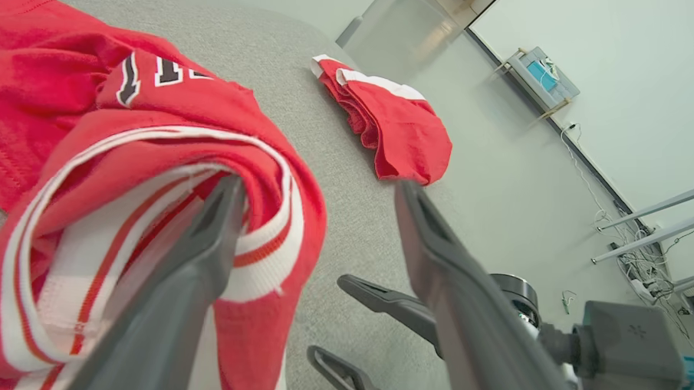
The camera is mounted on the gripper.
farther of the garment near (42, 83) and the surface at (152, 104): garment near (42, 83)
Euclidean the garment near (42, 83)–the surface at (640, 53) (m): 3.94
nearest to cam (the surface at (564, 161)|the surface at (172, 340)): surface at (172, 340)
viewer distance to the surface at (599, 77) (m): 3.23
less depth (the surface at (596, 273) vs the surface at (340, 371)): surface at (340, 371)
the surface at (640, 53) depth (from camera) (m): 3.07
